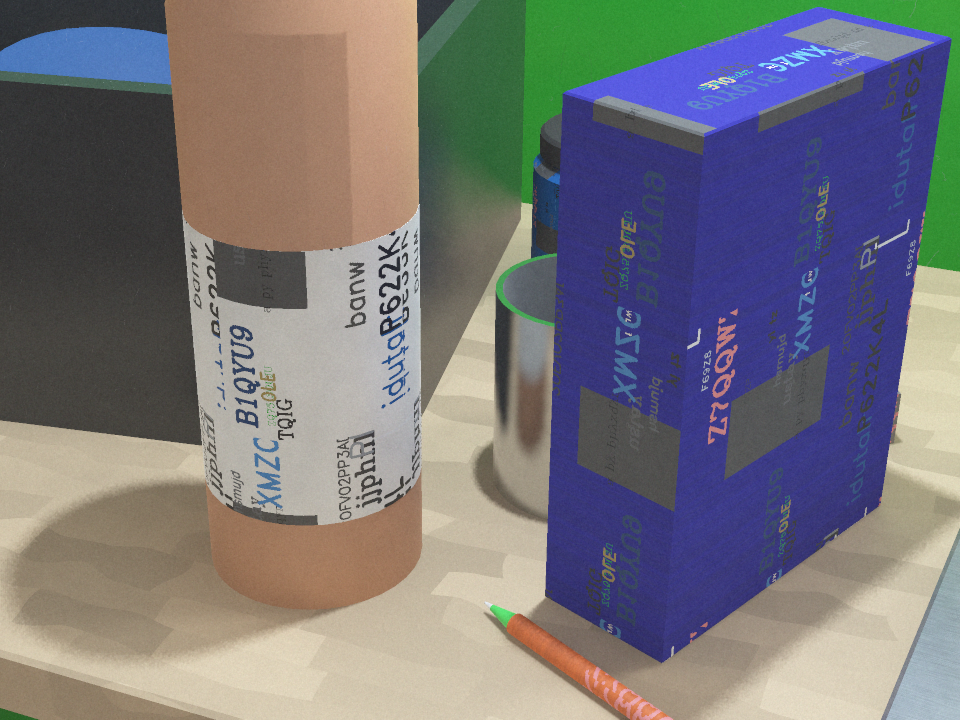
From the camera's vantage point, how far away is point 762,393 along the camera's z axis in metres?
0.58

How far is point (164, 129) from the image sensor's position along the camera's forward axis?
0.66 meters

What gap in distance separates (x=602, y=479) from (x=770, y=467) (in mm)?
69

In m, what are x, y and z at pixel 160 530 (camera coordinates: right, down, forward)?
(-0.136, 0.073, 0.672)

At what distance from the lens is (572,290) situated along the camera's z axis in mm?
562

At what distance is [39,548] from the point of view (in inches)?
25.95

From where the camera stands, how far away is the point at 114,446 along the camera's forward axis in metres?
0.73

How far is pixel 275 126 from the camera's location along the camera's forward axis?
0.53 metres

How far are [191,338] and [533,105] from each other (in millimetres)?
556

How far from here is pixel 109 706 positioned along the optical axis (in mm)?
588

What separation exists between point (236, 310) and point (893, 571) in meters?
0.29

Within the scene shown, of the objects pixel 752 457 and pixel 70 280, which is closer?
pixel 752 457

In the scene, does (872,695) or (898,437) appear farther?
(898,437)

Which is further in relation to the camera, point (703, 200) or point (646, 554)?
point (646, 554)

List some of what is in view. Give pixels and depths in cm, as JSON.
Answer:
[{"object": "box", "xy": [731, 313], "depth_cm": 54.5}]

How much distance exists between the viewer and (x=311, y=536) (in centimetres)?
60.8

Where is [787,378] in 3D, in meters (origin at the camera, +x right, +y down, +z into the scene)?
(0.115, 0.007, 0.591)

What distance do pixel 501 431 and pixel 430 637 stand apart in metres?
0.11
